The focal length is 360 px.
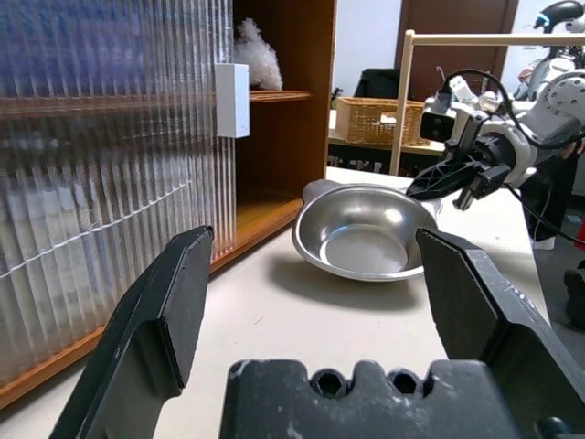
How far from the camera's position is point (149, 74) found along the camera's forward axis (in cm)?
24.2

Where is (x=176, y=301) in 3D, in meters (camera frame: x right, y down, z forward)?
(-0.024, 0.017, 0.075)

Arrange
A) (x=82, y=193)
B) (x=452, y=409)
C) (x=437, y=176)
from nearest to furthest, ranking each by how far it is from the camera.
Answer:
(x=452, y=409)
(x=82, y=193)
(x=437, y=176)

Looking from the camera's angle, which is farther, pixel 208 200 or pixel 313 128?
pixel 313 128

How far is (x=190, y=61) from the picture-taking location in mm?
269

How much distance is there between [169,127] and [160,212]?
0.064m

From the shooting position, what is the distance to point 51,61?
0.190 m

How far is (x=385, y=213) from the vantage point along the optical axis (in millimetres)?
397

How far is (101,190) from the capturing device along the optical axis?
0.745 ft

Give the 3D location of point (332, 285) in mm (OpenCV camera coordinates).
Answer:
(38, 62, 338)

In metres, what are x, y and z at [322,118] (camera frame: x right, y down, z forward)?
(0.041, -0.140, 0.493)

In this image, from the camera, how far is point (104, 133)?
0.732ft

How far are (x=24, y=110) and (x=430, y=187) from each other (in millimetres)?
344

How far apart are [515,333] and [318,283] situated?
0.276 meters

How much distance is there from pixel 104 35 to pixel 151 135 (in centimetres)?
6.7

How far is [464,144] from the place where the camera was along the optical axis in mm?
377

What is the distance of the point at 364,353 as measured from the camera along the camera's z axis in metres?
0.259

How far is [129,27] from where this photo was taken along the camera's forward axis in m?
0.222

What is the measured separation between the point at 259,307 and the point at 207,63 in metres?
0.204

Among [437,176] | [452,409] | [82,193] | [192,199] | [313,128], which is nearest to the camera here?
[452,409]

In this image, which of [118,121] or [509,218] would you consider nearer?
[118,121]
